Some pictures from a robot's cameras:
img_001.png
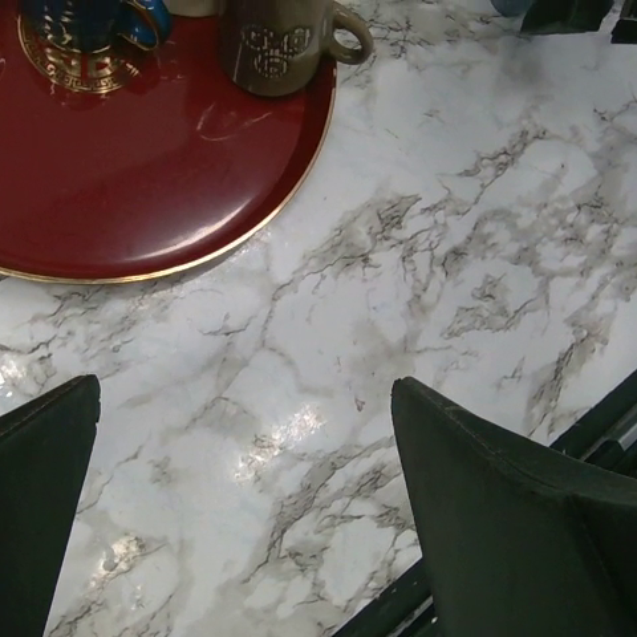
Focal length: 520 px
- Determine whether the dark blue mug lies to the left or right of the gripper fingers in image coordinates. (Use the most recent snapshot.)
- Left.
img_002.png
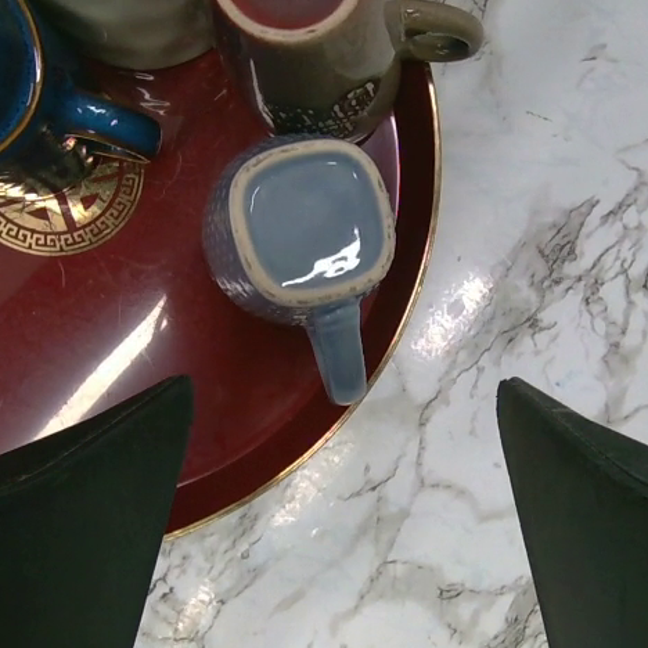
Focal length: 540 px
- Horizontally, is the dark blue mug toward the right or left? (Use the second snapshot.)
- Left.
